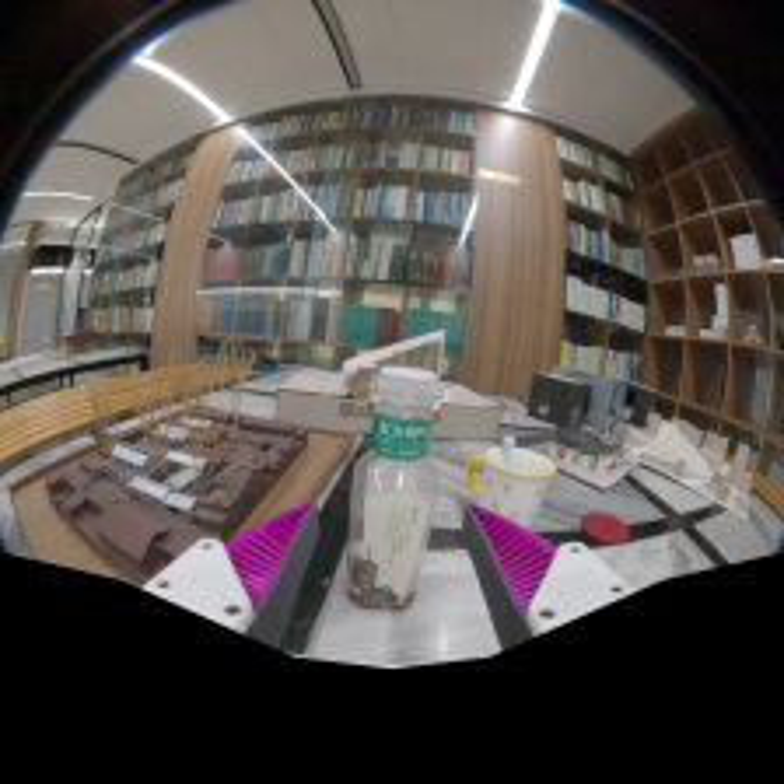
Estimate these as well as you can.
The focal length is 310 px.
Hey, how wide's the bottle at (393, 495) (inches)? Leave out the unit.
2
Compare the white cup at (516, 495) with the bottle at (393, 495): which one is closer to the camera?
bottle
